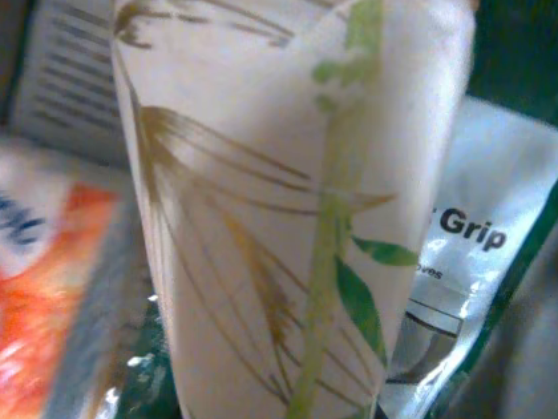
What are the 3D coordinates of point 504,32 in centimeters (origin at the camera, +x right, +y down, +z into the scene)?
(4.8, -3.8, 9.1)

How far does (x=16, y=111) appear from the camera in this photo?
11.0cm

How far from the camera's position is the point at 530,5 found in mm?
89

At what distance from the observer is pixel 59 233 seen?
0.299 ft

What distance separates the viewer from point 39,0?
4.08 inches

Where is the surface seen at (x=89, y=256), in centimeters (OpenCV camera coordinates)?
(-4.2, 1.0, 9.5)

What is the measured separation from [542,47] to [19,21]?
0.401 feet

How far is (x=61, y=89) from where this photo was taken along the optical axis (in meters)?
0.11

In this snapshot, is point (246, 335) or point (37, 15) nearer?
point (246, 335)

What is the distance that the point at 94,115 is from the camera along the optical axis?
0.341ft

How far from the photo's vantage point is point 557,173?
9.7 cm

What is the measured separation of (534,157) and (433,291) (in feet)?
0.12

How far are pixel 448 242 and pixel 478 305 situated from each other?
0.02 m

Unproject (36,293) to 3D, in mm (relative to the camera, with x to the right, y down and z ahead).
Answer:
(-53, 18, 94)

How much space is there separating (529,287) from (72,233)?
10.9 cm

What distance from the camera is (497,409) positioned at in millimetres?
112

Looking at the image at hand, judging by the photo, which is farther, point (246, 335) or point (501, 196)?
point (501, 196)

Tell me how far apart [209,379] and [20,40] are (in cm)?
9.6

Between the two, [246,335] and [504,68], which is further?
[504,68]

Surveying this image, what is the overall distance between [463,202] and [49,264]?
9.2 cm

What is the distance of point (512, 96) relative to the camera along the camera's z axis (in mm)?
94
